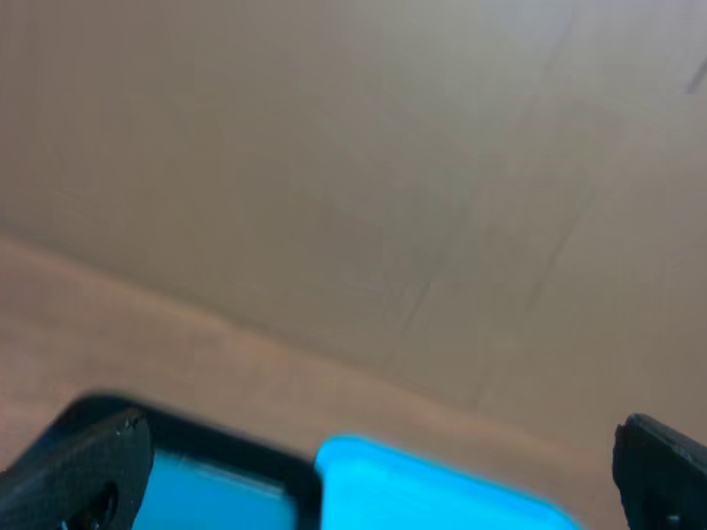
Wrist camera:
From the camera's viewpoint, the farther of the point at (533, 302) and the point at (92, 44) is the point at (533, 302).
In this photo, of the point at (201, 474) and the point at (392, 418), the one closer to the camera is the point at (201, 474).
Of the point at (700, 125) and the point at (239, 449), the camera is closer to the point at (239, 449).
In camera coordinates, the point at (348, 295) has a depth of 64 cm.
